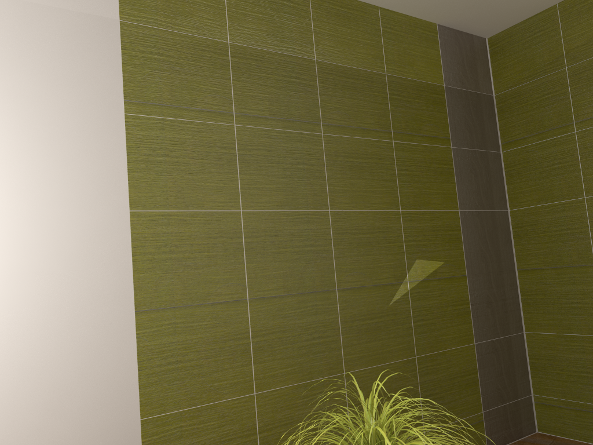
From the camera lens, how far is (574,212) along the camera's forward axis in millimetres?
3207

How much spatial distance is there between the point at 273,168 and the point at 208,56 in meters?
0.61

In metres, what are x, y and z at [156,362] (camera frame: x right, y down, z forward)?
(-0.57, 0.57, 2.11)

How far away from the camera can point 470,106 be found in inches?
138

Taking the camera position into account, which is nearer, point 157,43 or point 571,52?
point 157,43

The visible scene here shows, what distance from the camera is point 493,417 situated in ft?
10.5

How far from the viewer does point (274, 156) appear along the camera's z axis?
2.56m

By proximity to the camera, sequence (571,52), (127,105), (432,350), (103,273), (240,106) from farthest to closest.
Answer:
(571,52), (432,350), (240,106), (127,105), (103,273)

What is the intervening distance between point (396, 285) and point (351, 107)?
1.04 meters

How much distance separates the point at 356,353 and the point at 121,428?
1208 mm

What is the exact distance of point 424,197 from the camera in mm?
3124

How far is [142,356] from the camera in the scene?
2076 millimetres

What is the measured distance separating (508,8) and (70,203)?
9.46ft

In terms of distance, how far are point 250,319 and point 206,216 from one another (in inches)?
20.3

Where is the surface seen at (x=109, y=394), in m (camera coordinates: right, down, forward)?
(-0.72, 0.67, 1.99)

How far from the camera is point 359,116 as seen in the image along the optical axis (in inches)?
115

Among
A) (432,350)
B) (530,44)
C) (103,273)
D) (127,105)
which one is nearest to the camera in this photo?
(103,273)

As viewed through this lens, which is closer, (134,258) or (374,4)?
(134,258)

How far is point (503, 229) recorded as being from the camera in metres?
3.52

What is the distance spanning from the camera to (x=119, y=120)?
7.06ft

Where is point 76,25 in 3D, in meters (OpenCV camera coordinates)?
(-0.90, -0.81, 2.11)

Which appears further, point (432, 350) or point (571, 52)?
point (571, 52)

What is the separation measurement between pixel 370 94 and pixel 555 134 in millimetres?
1285
